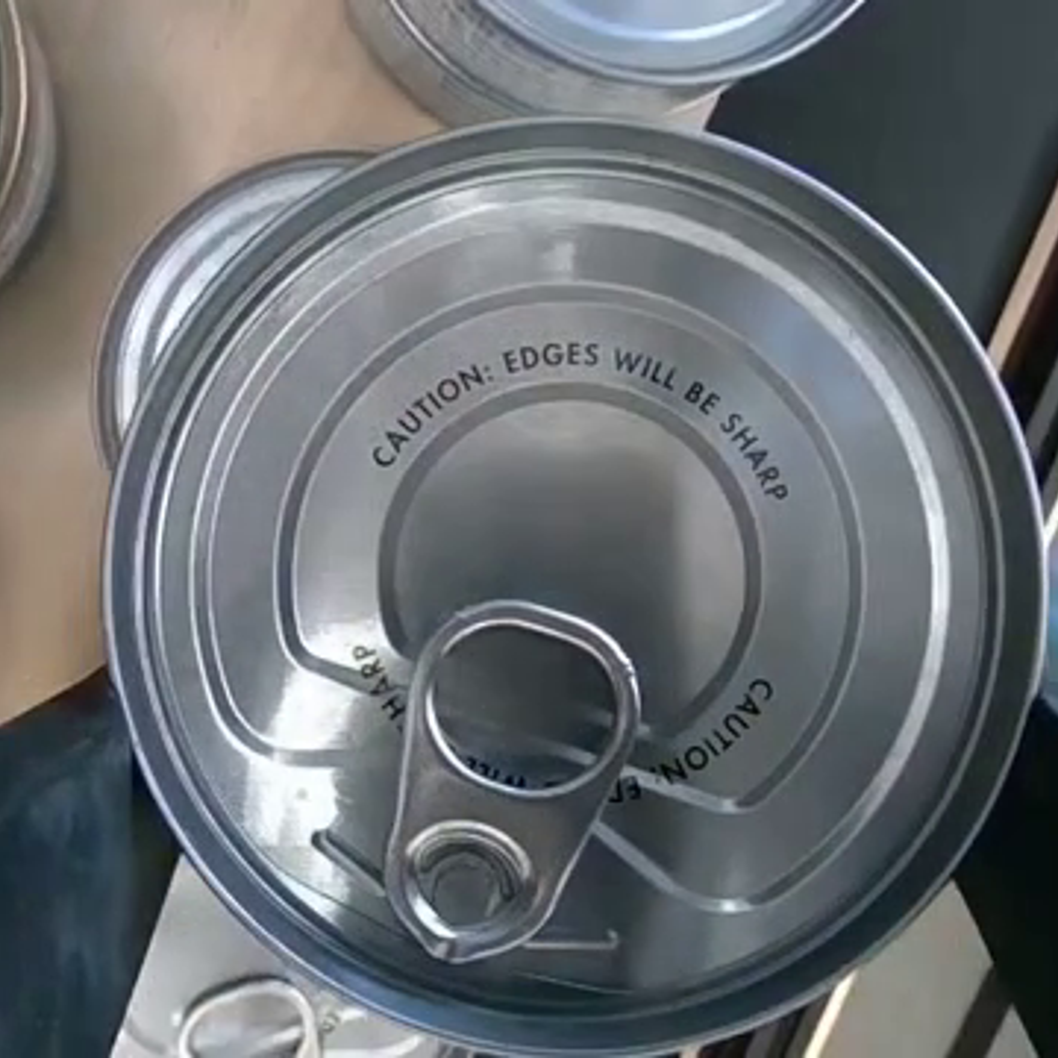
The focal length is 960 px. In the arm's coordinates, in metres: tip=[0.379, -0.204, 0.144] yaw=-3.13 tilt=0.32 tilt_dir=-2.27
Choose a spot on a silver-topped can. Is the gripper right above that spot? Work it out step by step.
Silver-topped can: at (495, 60)
Where the gripper would land: (572, 692)
Error right in the picture ≈ 0.003 m
Error up in the picture ≈ 0.087 m
Picture right, in the arm's axes = (cos(yaw), sin(yaw)) = (cos(-3.13), sin(-3.13)) = (-1.000, -0.012)
Picture up, in the arm's axes = (-sin(yaw), cos(yaw)) = (0.012, -1.000)
Move = error right × picture right + error up × picture up = 0.003 × (-1.000, -0.012) + 0.087 × (0.012, -1.000) = (-0.002, -0.087) m
Target = tip + move = (0.379, -0.204) + (-0.002, -0.087) = (0.377, -0.291) m
Distance to move = √((-0.002)² + (-0.087)²) = 0.087 m
Lined up (within 0.02 m)? 0.087 ≥ 0.02, so no
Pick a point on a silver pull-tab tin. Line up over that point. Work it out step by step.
Silver pull-tab tin: at (489, 839)
Where the gripper would land: (572, 692)
Error right in the picture ≈ -0.015 m
Error up in the picture ≈ -0.005 m
Picture right, in the arm's axes = (cos(yaw), sin(yaw)) = (cos(-3.13), sin(-3.13)) = (-1.000, -0.012)
Picture up, in the arm's axes = (-sin(yaw), cos(yaw)) = (0.012, -1.000)
Move = error right × picture right + error up × picture up = -0.015 × (-1.000, -0.012) + (-0.005) × (0.012, -1.000) = (0.015, 0.005) m
Target = tip + move = (0.379, -0.204) + (0.015, 0.005) = (0.394, -0.199) m
Distance to move = √(0.015² + 0.005²) = 0.016 m
Already lined up (within 0.02 m)? 0.016 < 0.02, so yes
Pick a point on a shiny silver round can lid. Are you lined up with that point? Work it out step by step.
Shiny silver round can lid: at (574, 489)
Where the gripper would land: (572, 692)
Error right in the picture ≈ -0.006 m
Error up in the picture ≈ 0.024 m
Picture right, in the arm's axes = (cos(yaw), sin(yaw)) = (cos(-3.13), sin(-3.13)) = (-1.000, -0.012)
Picture up, in the arm's axes = (-sin(yaw), cos(yaw)) = (0.012, -1.000)
Move = error right × picture right + error up × picture up = -0.006 × (-1.000, -0.012) + 0.024 × (0.012, -1.000) = (0.006, -0.024) m
Target = tip + move = (0.379, -0.204) + (0.006, -0.024) = (0.385, -0.228) m
Distance to move = √(0.006² + (-0.024)²) = 0.025 m
Lined up (within 0.02 m)? 0.025 ≥ 0.02, so no
